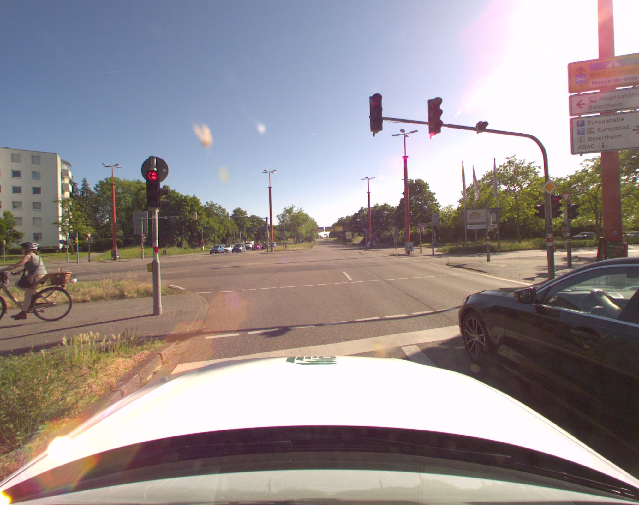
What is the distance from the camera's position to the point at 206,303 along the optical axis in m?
7.93

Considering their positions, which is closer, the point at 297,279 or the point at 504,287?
the point at 504,287

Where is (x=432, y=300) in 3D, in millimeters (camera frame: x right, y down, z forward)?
(2844, 1192, 7938)

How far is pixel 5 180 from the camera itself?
166 feet

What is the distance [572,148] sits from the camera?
997 centimetres

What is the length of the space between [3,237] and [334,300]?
57.6 meters

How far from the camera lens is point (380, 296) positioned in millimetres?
8681

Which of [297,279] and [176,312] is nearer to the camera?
[176,312]

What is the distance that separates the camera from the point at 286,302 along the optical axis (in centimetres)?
806

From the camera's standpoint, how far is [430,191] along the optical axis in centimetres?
6522

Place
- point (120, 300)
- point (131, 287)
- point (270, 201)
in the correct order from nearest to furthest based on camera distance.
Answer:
point (120, 300), point (131, 287), point (270, 201)

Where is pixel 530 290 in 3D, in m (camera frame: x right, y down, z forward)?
(2.02, 0.35, 3.04)

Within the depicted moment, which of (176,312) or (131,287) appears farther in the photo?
(131,287)

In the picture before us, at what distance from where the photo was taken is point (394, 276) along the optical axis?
13400mm

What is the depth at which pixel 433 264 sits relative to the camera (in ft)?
61.9

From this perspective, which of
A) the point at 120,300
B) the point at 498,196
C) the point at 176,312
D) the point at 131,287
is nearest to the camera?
the point at 176,312

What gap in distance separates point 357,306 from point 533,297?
176 inches

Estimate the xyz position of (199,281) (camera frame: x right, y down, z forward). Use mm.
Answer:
(-5035, 1176, 12655)

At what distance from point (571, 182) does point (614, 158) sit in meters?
17.3

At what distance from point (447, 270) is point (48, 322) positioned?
1531cm

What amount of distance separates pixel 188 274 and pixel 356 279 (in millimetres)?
8549

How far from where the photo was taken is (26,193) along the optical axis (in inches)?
2055

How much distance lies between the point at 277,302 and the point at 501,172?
129 feet
